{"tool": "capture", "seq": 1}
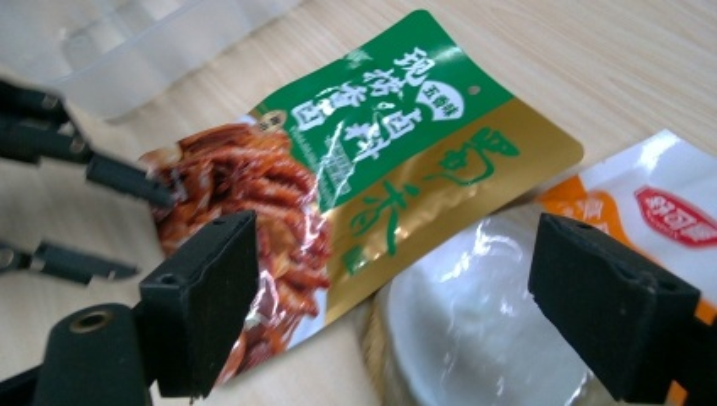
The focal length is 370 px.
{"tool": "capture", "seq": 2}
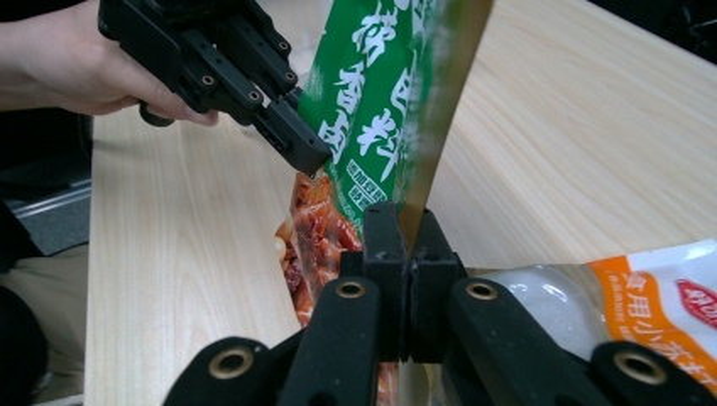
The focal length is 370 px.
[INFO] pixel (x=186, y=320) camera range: 0.244 m.
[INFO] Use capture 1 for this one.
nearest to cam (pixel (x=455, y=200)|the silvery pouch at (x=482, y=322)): The silvery pouch at (x=482, y=322).
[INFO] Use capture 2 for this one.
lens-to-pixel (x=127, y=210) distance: 0.308 m.
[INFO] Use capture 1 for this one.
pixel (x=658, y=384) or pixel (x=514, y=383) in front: Pixel (x=658, y=384).
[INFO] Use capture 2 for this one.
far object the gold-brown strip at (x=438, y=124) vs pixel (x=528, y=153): Pixel (x=528, y=153).
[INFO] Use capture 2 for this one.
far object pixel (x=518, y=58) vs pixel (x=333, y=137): Pixel (x=518, y=58).
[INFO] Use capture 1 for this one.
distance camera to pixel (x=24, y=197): 0.259 m.
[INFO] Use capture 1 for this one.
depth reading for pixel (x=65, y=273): 0.155 m.
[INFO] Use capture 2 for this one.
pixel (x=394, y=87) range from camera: 0.138 m.
